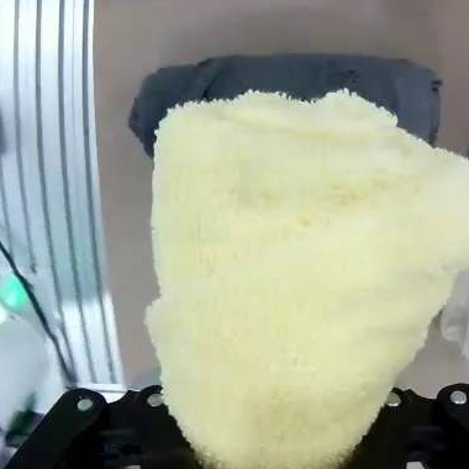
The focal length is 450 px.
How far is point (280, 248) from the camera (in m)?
0.081
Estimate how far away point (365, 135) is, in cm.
9.3
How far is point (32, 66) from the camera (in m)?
0.430
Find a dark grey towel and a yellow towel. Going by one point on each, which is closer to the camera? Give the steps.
Dark grey towel: at (400, 87), depth ≈ 27.6 cm
Yellow towel: at (315, 232), depth ≈ 8.0 cm
Comparison: 8.0 < 27.6
Answer: yellow towel
